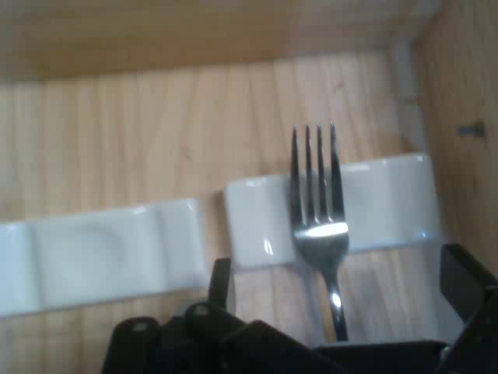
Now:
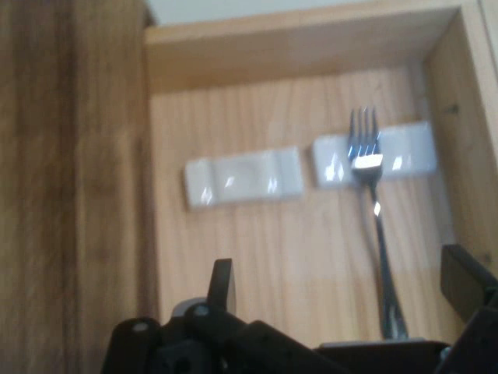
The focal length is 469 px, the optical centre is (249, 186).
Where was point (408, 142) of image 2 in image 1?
[392, 189]
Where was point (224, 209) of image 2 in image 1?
[63, 312]
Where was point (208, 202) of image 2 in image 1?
[24, 308]
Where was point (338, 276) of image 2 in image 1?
out of view
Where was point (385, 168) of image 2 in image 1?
[353, 236]
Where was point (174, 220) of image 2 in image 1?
out of view
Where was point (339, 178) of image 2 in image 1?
[273, 254]
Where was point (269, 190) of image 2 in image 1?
[143, 278]
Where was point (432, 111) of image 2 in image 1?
[427, 133]
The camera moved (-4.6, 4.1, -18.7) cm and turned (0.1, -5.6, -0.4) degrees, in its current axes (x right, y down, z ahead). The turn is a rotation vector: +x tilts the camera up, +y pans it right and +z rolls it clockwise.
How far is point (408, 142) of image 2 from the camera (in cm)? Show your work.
Match in image 1: (392, 189)
Lens distortion: small
Without the rotation = (392, 189) rotated by (-0.1, 5.6, 0.4) degrees = (444, 191)
Shift in y = 191 - 142 = 49 px
Pixels from centre = 191 - 186 = 5 px
Depth = (focal length * move down - pixels from centre * move ahead) / shift = (469 * 4.1 - 5 * (-18.7)) / 49 = (1922.9 - (-93.5)) / 49 = 2016.4 / 49 = 41.2 cm
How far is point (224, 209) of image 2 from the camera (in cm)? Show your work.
Match in image 1: (63, 312)
Lens distortion: small
Without the rotation = (63, 312) rotated by (-0.1, 5.6, 0.4) degrees = (113, 308)
Shift in x = 113 - 224 = -111 px
Pixels from centre = 113 - 249 = -136 px
Depth = (focal length * move right - pixels from centre * move ahead) / shift = (469 * (-4.6) - (-136) * (-18.7)) / (-111) = (-2157.4 - 2543.2) / (-111) = -4700.6 / (-111) = 42.3 cm
